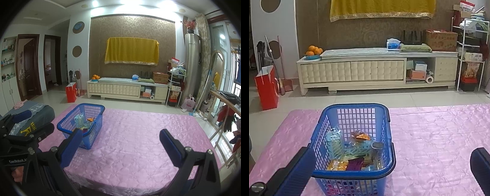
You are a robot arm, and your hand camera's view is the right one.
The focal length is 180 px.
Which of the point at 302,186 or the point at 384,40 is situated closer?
the point at 302,186

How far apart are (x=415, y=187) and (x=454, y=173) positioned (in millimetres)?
114

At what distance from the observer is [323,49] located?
2.082 m

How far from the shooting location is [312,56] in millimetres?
1810

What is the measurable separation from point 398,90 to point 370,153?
1.511 metres

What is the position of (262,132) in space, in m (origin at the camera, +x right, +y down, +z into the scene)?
(-0.910, 0.287, 1.329)

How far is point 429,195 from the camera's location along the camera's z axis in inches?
14.22

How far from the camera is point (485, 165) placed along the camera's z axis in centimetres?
8.0

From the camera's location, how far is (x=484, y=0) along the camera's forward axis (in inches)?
66.35

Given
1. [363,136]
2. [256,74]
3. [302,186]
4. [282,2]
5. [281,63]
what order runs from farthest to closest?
[256,74] → [281,63] → [282,2] → [363,136] → [302,186]

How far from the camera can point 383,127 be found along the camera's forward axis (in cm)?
48.7

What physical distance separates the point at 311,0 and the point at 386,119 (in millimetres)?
1947

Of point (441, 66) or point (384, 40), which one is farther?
point (384, 40)

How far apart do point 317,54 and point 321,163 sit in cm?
160.9

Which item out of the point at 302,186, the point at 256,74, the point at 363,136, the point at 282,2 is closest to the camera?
the point at 302,186

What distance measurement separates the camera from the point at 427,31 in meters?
1.845

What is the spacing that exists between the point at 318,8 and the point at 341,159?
1.908 meters

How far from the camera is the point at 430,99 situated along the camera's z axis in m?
1.728

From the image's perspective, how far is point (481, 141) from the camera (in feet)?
1.655

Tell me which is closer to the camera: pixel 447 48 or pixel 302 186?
pixel 302 186

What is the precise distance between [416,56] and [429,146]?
1388 mm

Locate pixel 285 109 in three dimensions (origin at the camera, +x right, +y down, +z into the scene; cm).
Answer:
(-83.0, 11.6, 165.1)

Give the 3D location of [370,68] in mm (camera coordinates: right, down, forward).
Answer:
(5, -293, 1817)
